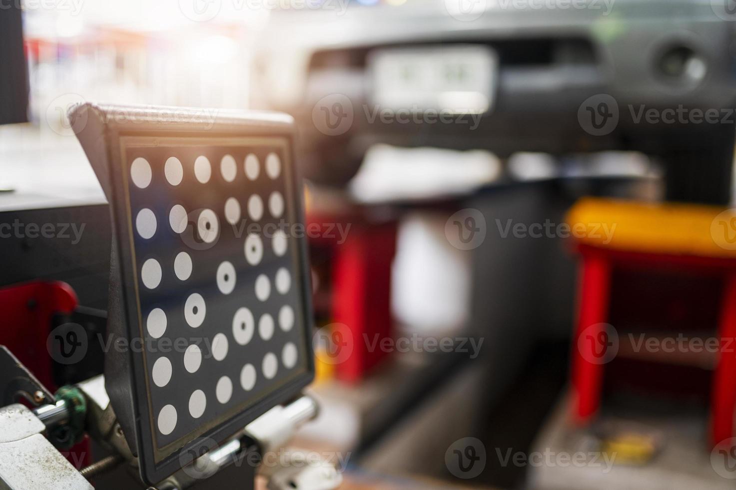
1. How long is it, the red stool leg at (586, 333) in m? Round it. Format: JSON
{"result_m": 0.4}
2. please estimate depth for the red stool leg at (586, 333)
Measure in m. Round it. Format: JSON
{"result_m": 2.5}
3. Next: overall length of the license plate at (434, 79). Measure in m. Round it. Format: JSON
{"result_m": 0.3}
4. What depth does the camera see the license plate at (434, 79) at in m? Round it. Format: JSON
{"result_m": 2.6}
